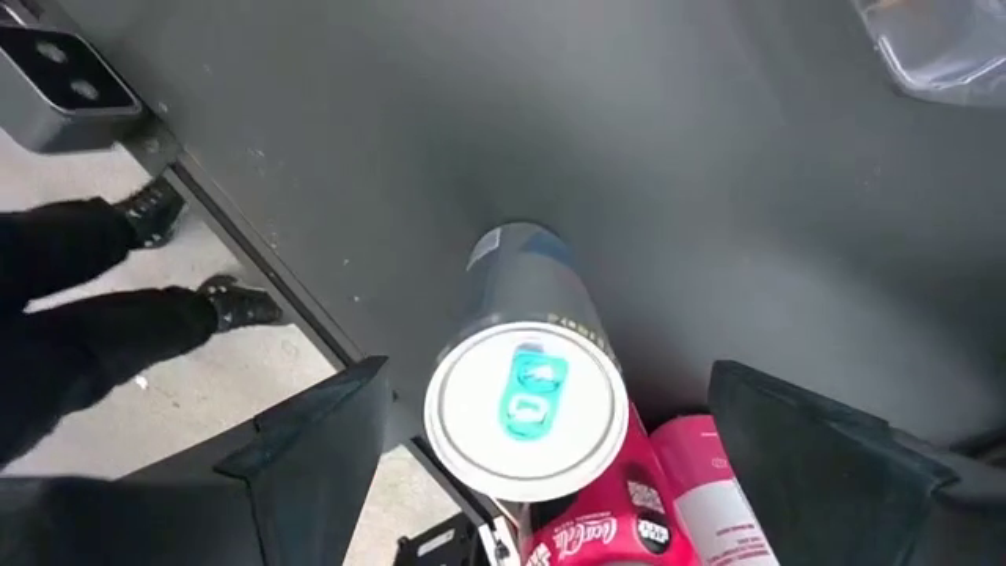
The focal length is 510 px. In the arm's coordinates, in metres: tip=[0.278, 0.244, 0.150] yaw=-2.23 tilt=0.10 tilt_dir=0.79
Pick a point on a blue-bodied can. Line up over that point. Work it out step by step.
Blue-bodied can: pixel (525, 415)
Where the gripper would land: (555, 323)
Offset right in the picture ≈ -0.007 m
Offset up in the picture ≈ -0.025 m
Picture right, in the arm's axes = (cos(yaw), sin(yaw)) = (cos(-2.23), sin(-2.23)) = (-0.612, -0.790)
Picture up, in the arm's axes = (-sin(yaw), cos(yaw)) = (0.790, -0.612)
Move = offset right × picture right + offset up × picture up = -0.007 × (-0.612, -0.790) + (-0.025) × (0.790, -0.612) = (-0.015, 0.021) m
New position = tip + move = (0.278, 0.244) + (-0.015, 0.021) = (0.263, 0.265) m
Length of the move = √((-0.015)² + 0.021²) = 0.026 m
Lined up before the move (within 0.02 m)? 0.026 ≥ 0.02, so no
